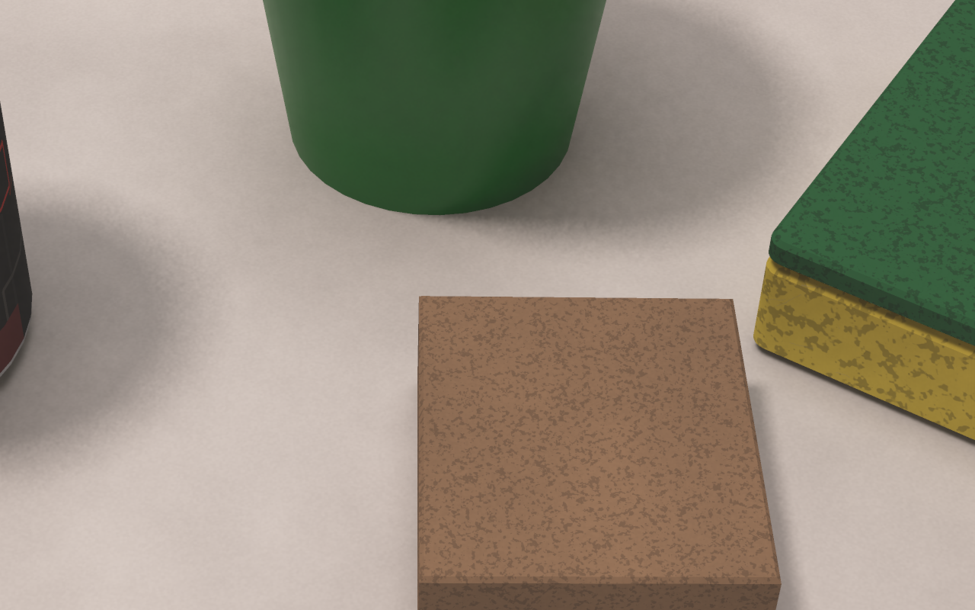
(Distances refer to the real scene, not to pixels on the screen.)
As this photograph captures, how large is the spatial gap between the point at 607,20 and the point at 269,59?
0.274 feet

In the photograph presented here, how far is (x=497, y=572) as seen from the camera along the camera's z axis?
325 millimetres

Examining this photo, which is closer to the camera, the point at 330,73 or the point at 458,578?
the point at 458,578

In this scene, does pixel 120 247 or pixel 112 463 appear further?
pixel 120 247

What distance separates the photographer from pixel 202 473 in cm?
37.1

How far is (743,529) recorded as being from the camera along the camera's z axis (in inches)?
13.13

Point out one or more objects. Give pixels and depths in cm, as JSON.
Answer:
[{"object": "box", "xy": [588, 457], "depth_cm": 34.4}]

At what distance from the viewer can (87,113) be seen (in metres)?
0.448

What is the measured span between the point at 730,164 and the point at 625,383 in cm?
10.2

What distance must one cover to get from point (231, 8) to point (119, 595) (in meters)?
0.180

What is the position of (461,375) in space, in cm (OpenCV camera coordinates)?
(-0.5, 1.3, 35.7)

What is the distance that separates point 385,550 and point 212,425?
1.81 inches

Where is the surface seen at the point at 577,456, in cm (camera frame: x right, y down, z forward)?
(1.6, 2.6, 34.4)

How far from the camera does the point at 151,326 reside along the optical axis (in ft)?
1.308

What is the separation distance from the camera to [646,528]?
33.3cm

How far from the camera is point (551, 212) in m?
0.429

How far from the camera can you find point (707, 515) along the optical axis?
0.335 metres

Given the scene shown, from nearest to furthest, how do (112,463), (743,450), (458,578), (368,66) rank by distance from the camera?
(458,578) → (743,450) → (112,463) → (368,66)
